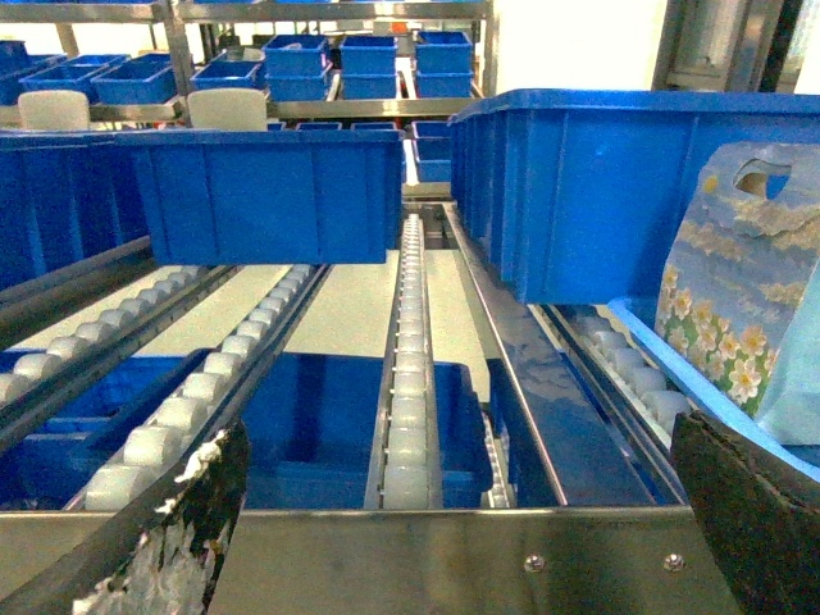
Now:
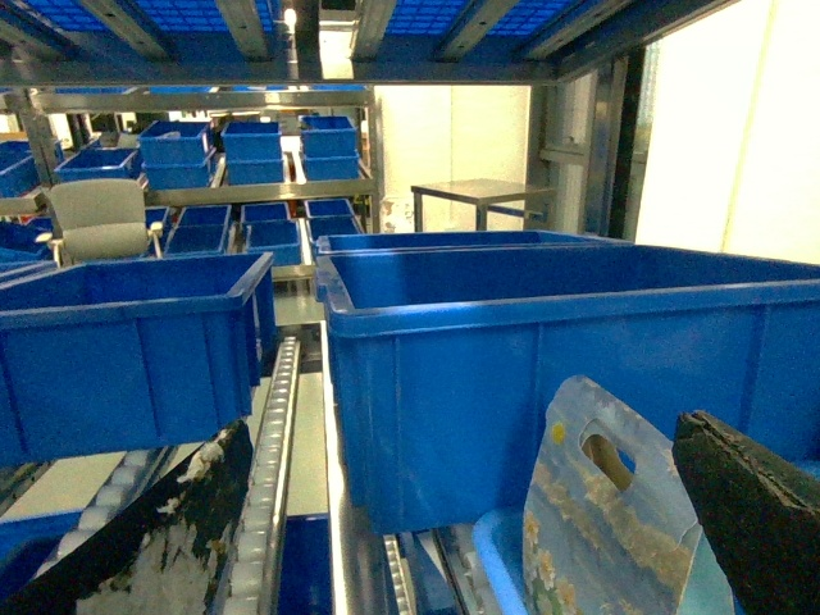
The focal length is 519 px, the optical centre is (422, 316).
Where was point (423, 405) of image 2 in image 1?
[580, 184]
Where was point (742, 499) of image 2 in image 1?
on the gripper
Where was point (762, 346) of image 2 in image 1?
out of view
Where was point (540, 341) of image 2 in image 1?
[693, 132]
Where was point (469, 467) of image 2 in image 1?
[611, 249]
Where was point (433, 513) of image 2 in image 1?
[574, 289]
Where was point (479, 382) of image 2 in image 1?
[632, 168]
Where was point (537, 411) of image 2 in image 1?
[680, 201]
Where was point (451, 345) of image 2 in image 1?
[612, 128]
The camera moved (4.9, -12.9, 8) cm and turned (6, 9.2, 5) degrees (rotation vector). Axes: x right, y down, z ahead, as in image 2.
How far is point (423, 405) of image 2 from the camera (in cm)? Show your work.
Match in image 1: (580, 184)
Lens distortion: small
Corrected for the turn = (580, 184) rotated by (-6, -9.2, -5) degrees = (481, 235)
Shift in y = 235 - 405 = -170 px
Pixels from centre = 235 - 316 = -81 px
Depth = (focal length * move down - pixels from centre * move ahead) / shift = (519 * (-12.9) - (-81) * 8) / (-170) = (-6695.1 - (-648)) / (-170) = -6047.1 / (-170) = 35.6 cm
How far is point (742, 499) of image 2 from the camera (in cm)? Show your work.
Match in image 1: it moves with the camera, so can't triangulate
Estimated depth: about 8.2 cm
